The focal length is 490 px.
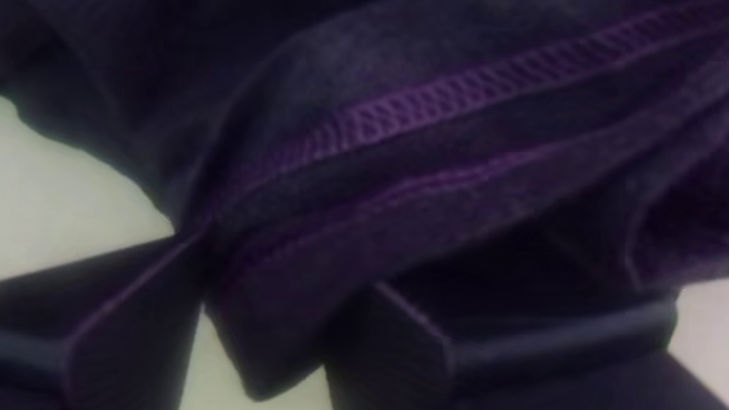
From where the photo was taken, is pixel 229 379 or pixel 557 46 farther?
pixel 229 379

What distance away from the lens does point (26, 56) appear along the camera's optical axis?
4.87 inches

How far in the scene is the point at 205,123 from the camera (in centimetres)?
10.7

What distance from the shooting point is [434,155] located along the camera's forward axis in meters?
0.084

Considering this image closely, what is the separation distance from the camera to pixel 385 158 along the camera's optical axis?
0.277 ft

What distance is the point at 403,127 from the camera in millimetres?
83

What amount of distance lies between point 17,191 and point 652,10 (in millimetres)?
213

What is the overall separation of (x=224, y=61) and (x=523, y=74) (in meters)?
0.065

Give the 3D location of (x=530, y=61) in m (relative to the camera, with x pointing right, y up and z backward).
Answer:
(0.031, 0.024, -0.083)

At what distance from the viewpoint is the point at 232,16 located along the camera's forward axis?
3.97 inches

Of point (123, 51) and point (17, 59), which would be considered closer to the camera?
point (123, 51)

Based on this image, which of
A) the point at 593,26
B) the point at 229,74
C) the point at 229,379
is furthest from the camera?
the point at 229,379

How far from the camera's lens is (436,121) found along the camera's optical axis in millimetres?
83

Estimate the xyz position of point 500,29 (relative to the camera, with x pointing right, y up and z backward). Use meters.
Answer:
(0.026, 0.031, -0.083)

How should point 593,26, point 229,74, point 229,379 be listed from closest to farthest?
point 593,26
point 229,74
point 229,379

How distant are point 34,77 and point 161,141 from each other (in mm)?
61

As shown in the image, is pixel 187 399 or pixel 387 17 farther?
pixel 187 399

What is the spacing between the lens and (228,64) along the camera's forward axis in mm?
105

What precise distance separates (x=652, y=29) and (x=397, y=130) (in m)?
0.054

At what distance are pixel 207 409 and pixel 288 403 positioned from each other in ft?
0.111

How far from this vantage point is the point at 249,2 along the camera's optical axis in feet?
0.326

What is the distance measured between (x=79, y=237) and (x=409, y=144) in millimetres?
137

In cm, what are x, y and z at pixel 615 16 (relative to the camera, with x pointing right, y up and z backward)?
(4.9, 3.2, -7.9)
